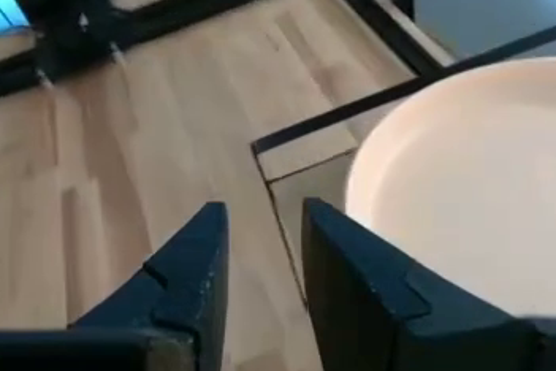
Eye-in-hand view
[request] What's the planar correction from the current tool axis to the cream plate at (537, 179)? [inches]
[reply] Shift 5.9 inches right and 2.2 inches down.
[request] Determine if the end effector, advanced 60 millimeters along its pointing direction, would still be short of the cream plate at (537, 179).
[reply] yes
